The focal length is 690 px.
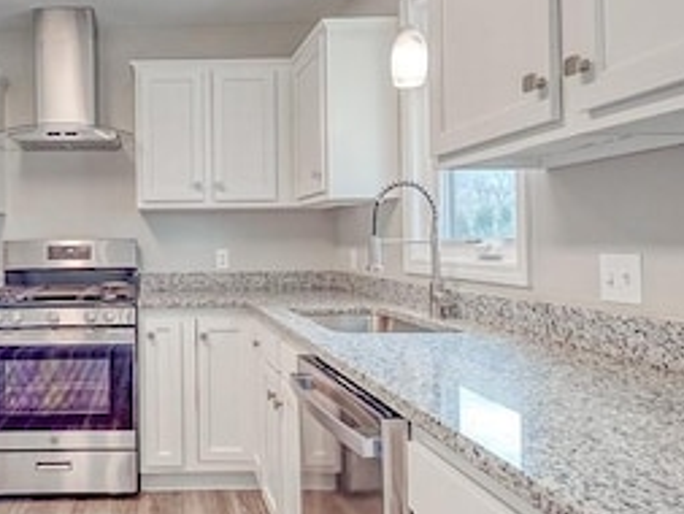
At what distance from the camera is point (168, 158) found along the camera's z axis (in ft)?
11.3

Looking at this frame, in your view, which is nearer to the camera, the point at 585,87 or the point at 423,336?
the point at 585,87

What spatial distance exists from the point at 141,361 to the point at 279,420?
88cm

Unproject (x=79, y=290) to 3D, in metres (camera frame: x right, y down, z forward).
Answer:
(-1.35, 0.18, 3.37)

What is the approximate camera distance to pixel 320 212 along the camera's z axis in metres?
3.98

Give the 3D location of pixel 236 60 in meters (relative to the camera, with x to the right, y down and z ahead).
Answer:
(-0.56, -1.02, 3.54)

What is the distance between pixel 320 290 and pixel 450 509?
9.15 feet

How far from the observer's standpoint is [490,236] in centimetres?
254

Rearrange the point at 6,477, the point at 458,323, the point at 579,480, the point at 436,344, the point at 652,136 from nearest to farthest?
the point at 579,480 < the point at 652,136 < the point at 436,344 < the point at 458,323 < the point at 6,477

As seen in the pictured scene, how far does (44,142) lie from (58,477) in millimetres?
1674

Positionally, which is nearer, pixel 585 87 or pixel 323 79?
pixel 585 87

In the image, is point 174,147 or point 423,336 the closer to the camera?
point 423,336

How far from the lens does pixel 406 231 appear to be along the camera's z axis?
3.10 m

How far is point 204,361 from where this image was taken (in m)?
3.23

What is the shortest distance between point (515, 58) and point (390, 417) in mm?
771

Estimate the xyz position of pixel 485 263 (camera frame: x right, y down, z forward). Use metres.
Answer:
(0.42, 0.02, 2.48)

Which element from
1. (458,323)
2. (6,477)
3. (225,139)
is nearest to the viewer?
(458,323)

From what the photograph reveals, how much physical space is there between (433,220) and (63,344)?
171cm

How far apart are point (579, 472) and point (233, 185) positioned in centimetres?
280

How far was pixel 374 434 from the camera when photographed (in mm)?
1387

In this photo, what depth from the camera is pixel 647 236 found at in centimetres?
176

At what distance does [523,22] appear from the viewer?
1522 mm

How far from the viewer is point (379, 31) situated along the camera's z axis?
306 cm
